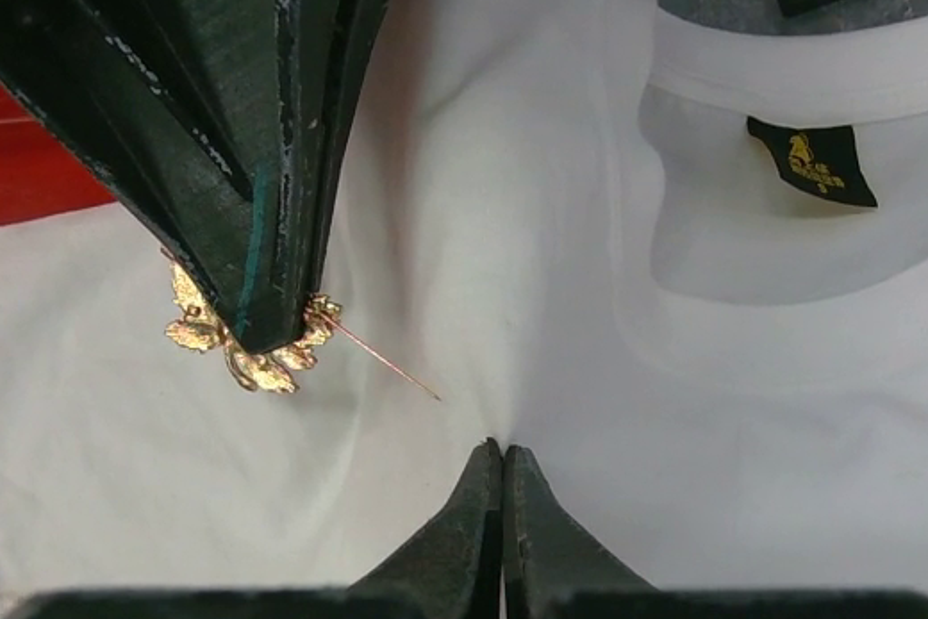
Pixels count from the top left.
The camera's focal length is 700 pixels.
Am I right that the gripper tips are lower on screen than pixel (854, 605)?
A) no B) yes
A)
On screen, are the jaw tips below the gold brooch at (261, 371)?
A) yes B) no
A)
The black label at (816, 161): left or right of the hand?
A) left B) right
B)
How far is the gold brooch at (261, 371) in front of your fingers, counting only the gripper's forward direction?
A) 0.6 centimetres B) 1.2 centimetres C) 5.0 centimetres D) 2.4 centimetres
D)
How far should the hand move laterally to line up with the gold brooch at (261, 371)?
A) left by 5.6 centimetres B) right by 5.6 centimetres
A)
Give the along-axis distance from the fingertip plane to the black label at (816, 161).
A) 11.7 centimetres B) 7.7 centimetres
A)
